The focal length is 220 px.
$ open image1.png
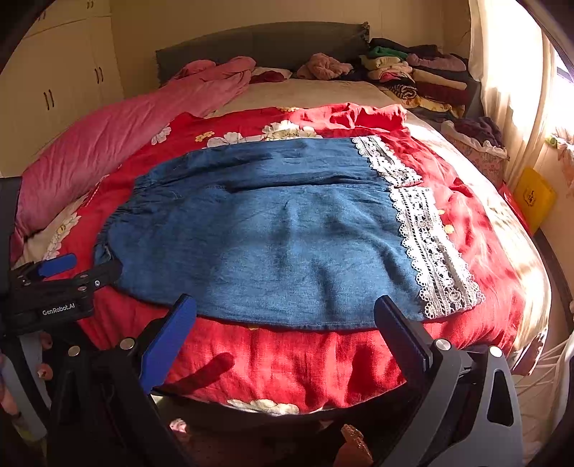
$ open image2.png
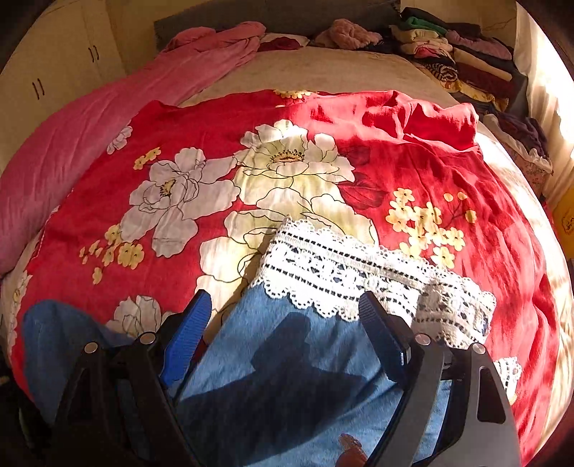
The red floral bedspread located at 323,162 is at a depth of 246 mm.
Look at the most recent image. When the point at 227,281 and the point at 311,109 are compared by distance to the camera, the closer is the point at 227,281.
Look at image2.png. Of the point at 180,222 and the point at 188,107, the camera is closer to the point at 180,222.
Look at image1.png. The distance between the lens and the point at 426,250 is 215 mm.
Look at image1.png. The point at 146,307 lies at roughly 209 mm from the camera.
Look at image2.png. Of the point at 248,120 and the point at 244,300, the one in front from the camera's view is the point at 244,300.
